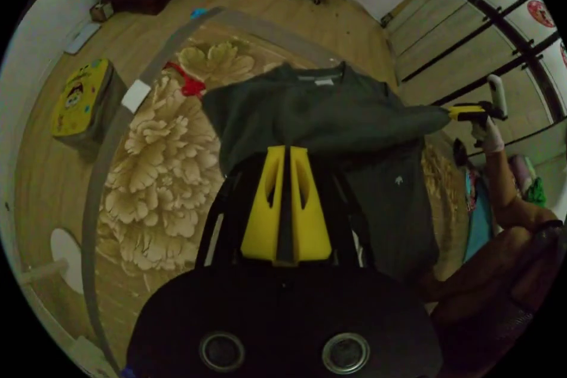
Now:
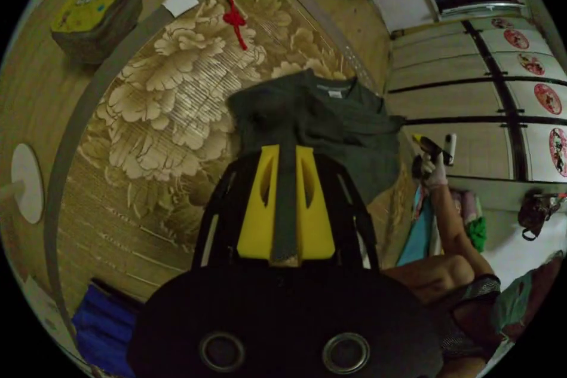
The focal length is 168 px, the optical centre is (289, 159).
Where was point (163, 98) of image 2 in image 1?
[147, 196]
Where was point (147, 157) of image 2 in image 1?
[151, 251]
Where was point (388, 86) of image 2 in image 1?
[399, 75]
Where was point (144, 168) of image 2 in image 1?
[151, 261]
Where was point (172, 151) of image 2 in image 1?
[170, 242]
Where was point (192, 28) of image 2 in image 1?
[152, 117]
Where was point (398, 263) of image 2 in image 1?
[464, 263]
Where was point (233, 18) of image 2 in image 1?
[191, 87]
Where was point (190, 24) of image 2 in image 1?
[149, 114]
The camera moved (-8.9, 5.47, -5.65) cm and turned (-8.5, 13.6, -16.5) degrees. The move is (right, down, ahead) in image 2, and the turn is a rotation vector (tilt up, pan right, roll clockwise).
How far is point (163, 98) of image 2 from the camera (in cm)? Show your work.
Same point in image 1: (147, 196)
Lens distortion: too large to triangulate
Depth: about 21.6 cm
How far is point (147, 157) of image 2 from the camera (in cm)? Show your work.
Same point in image 1: (151, 251)
Lens distortion: too large to triangulate
Depth: about 21.0 cm
